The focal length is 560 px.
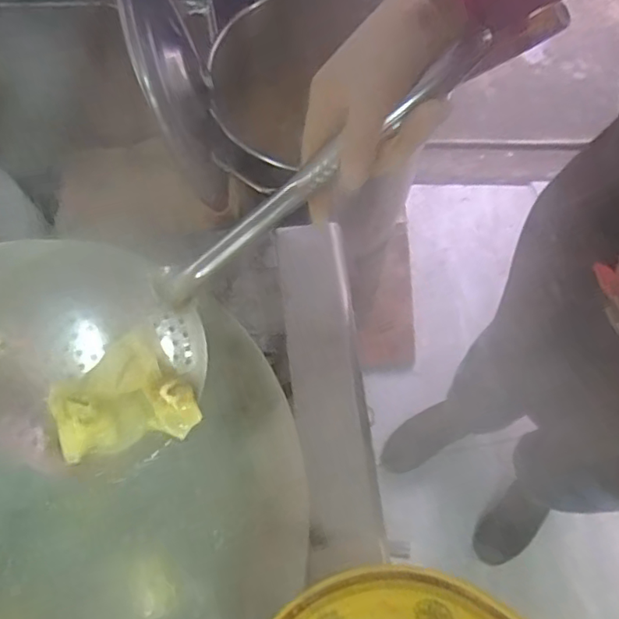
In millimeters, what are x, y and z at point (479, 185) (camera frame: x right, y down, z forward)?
(427, -312, 1426)

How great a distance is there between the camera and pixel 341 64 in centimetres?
36.7

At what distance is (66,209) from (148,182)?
157 mm

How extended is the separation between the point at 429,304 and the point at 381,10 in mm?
1021

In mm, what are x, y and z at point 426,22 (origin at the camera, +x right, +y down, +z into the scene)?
(73, -179, 349)

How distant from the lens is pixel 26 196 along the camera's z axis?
99.3 cm

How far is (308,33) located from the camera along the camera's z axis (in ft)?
2.82

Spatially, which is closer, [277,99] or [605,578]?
[277,99]

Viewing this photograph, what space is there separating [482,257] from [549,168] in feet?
1.04

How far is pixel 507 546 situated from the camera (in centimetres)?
113.1

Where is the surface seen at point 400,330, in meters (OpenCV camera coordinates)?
(0.209, 0.047, 1.309)

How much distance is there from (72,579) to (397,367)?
912 millimetres

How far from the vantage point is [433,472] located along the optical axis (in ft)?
3.93

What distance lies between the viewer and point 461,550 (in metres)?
1.13

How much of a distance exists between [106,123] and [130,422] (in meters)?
0.72

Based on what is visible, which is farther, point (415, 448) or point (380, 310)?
point (380, 310)

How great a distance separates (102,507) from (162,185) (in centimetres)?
72.8

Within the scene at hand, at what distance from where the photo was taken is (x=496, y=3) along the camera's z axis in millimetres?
355

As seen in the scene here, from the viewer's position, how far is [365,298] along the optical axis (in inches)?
52.15

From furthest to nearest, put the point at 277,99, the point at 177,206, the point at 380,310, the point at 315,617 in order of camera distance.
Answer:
1. the point at 380,310
2. the point at 177,206
3. the point at 277,99
4. the point at 315,617

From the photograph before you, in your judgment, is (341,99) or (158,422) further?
(158,422)

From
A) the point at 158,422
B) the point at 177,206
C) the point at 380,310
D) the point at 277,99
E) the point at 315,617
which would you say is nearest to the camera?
the point at 315,617

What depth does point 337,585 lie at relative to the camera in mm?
301
